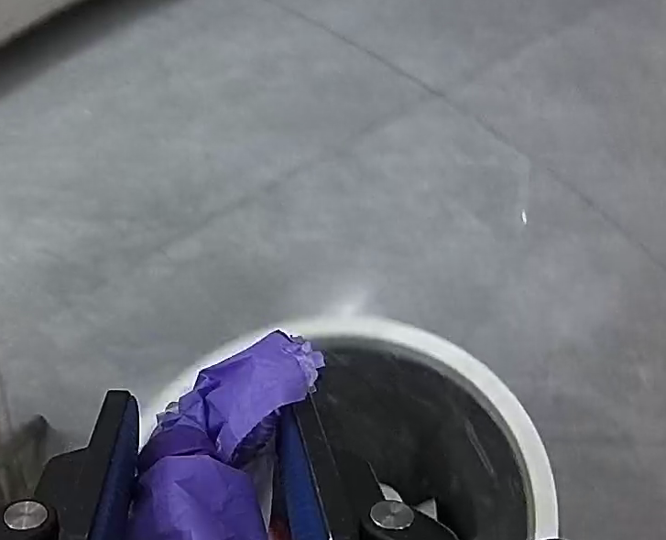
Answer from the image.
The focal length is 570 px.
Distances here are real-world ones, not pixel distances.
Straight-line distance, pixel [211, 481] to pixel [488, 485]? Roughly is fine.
26 centimetres

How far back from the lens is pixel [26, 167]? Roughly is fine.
97 centimetres

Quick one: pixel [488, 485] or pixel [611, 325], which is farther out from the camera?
pixel [611, 325]

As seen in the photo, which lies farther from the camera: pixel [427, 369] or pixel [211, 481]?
pixel [427, 369]

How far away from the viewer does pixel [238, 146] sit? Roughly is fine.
88 centimetres

